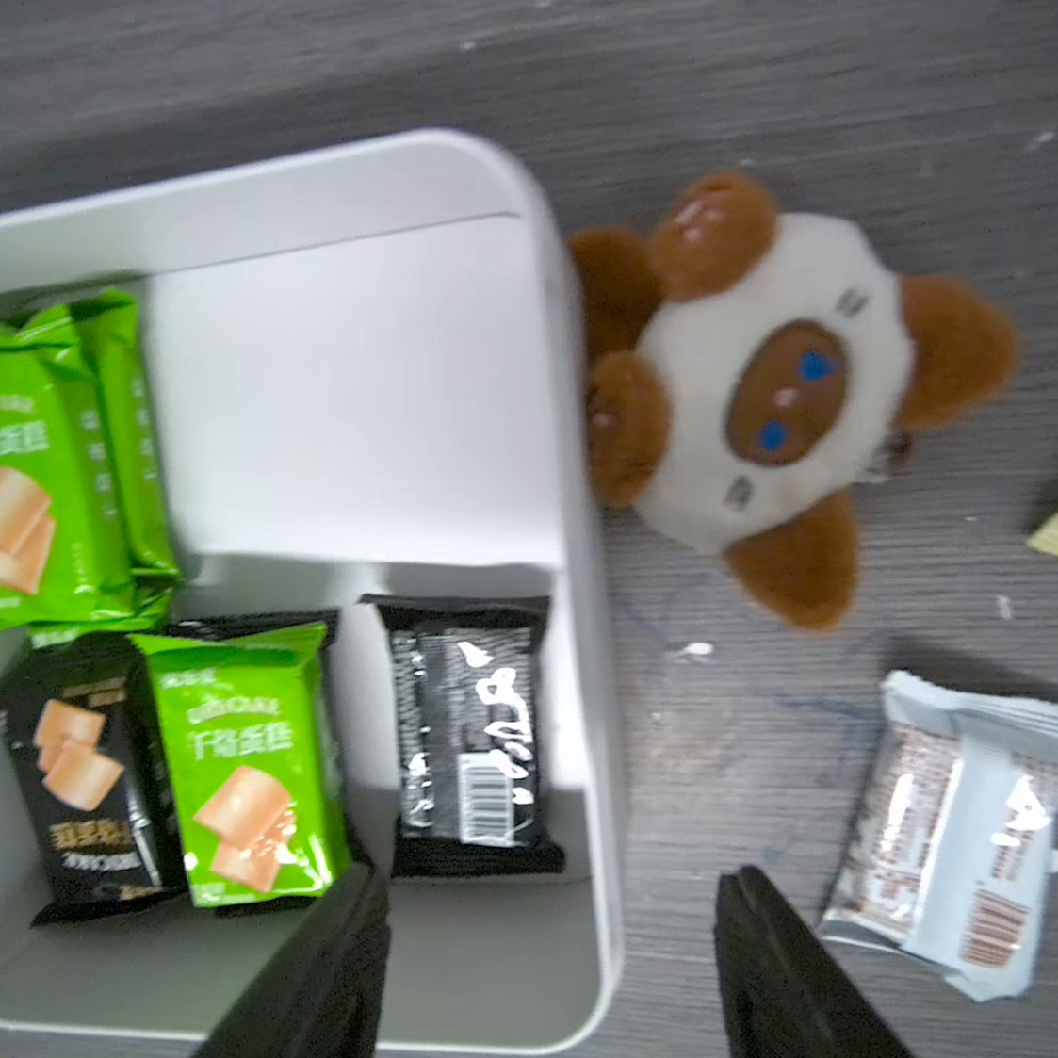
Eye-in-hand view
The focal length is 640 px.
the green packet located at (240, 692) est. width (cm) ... 4
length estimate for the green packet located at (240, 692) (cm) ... 7
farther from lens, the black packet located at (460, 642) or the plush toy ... black packet
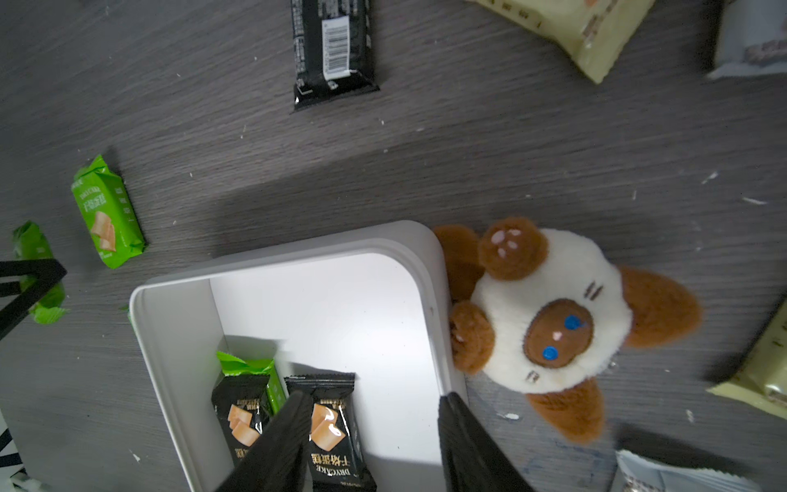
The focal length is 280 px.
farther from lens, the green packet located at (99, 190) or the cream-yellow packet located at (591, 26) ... green packet
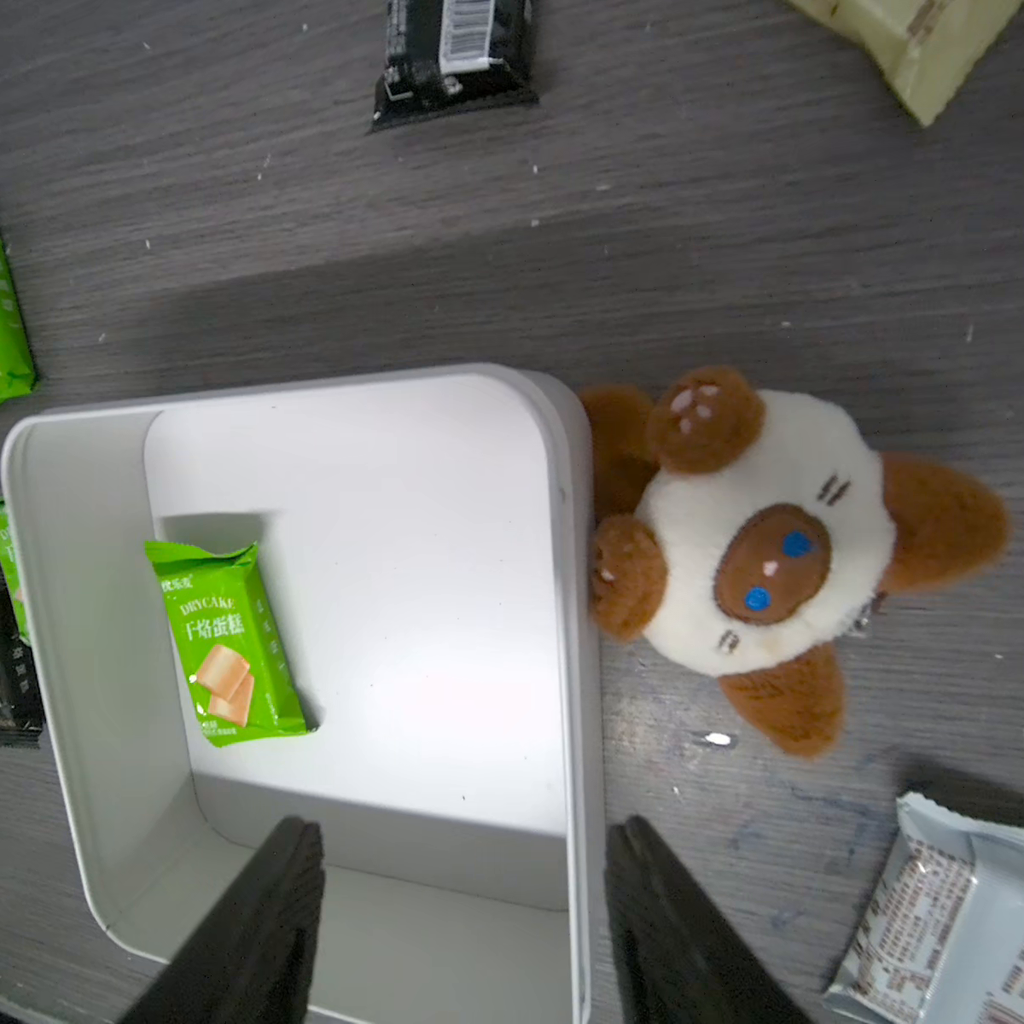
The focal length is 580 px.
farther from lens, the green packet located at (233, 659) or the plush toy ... green packet
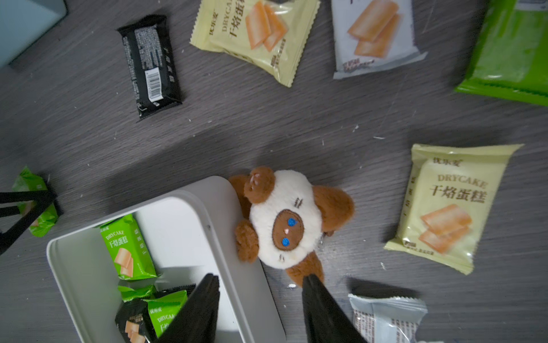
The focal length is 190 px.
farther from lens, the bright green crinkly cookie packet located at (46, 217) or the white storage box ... bright green crinkly cookie packet
